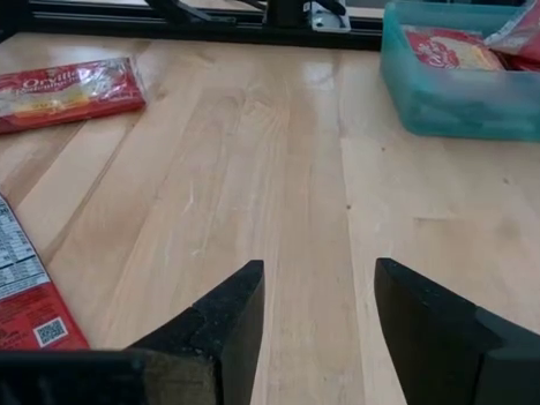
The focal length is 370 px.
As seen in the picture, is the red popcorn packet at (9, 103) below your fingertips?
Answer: no
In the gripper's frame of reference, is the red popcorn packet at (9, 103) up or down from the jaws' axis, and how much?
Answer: up by 0.028m
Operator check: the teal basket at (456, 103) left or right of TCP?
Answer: right
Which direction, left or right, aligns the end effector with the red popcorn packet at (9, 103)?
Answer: left
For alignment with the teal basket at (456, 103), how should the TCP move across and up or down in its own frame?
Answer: right by 0.131m; up by 0.031m
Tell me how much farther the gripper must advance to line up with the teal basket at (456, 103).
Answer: 0.217m
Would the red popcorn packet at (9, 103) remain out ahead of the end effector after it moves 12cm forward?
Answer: yes
